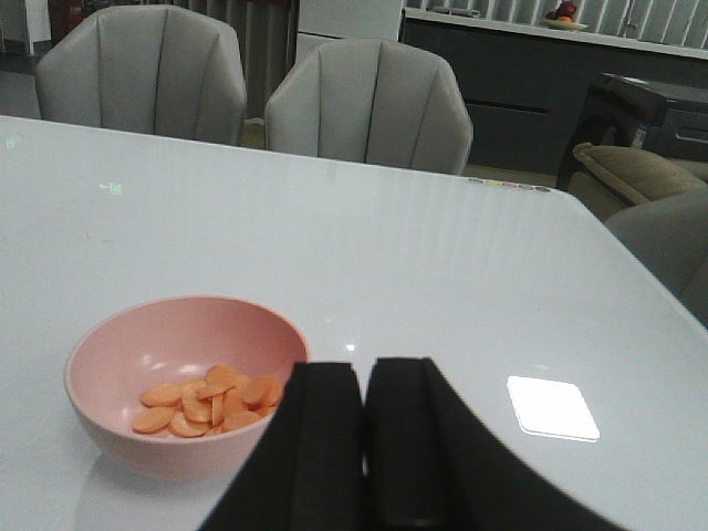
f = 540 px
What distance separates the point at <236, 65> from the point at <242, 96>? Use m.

0.085 m

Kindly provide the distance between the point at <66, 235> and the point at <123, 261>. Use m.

0.082 m

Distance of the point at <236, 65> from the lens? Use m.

1.292 m

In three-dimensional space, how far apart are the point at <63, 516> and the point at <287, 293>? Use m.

0.261 m

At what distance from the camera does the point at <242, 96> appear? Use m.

1.269 m

